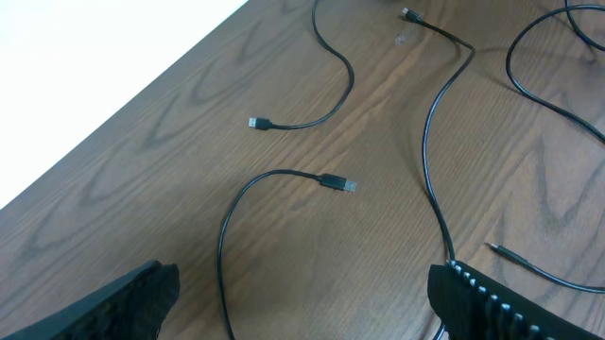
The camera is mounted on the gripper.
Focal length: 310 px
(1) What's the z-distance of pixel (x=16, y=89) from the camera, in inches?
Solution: Approx. 14.8 inches.
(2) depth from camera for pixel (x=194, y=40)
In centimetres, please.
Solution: Approx. 53.7 centimetres.
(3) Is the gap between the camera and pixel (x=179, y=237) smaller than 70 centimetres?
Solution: Yes.
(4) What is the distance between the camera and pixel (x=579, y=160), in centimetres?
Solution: Approx. 33.6 centimetres.
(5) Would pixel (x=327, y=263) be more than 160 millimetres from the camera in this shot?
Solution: Yes.
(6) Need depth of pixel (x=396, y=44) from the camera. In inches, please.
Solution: Approx. 18.4 inches.
